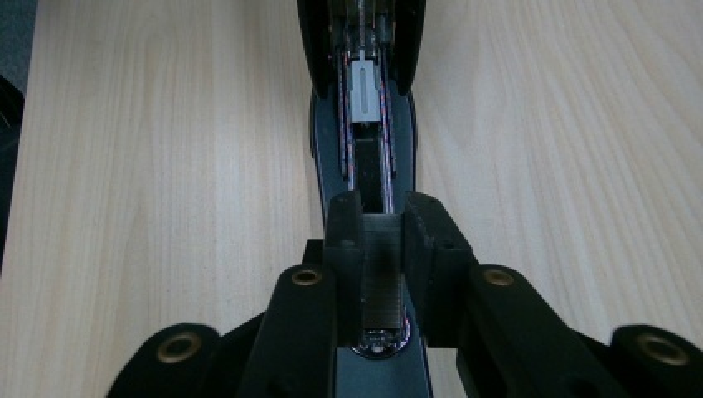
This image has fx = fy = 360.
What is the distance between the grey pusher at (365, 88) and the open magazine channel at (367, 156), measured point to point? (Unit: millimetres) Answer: roughly 28mm
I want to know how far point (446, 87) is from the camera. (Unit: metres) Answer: The depth is 0.195m.
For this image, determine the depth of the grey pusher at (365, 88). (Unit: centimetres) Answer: 14.8cm, roughly.
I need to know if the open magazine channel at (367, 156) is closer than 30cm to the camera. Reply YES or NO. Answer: YES
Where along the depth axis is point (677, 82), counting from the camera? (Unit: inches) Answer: About 7.6in.
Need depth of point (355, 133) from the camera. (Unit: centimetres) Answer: That's 15.1cm.
